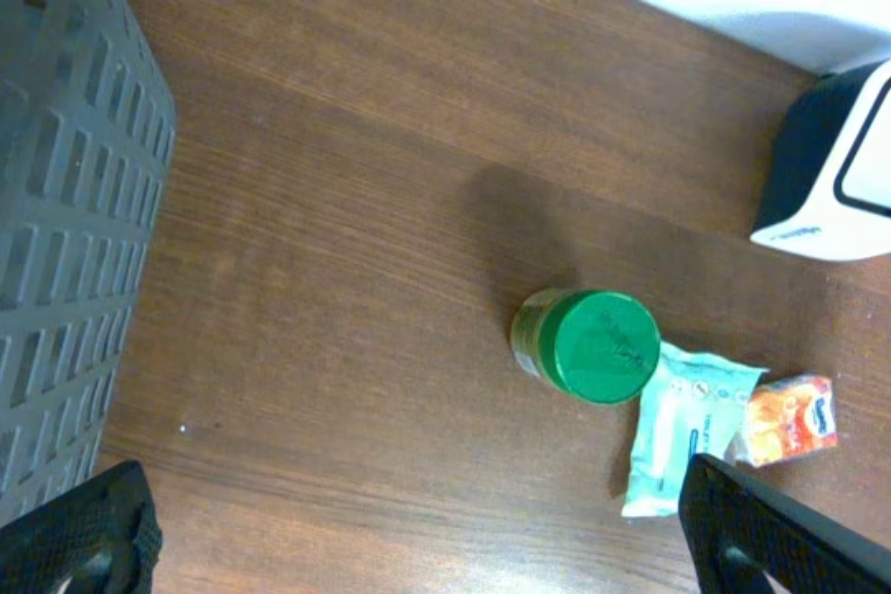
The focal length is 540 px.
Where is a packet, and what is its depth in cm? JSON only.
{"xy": [700, 388], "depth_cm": 37.9}
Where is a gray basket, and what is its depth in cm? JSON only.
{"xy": [35, 117], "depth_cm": 16.1}
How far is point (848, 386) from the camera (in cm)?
43.1
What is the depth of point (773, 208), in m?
0.392
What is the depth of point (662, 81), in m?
0.401
